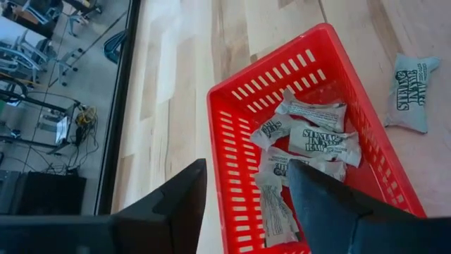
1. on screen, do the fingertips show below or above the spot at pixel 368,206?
above
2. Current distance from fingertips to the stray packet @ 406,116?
4.8in
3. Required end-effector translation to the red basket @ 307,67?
right: 2.1in, up: 1.6in and forward: 3.6in
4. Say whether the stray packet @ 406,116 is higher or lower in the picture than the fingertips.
higher
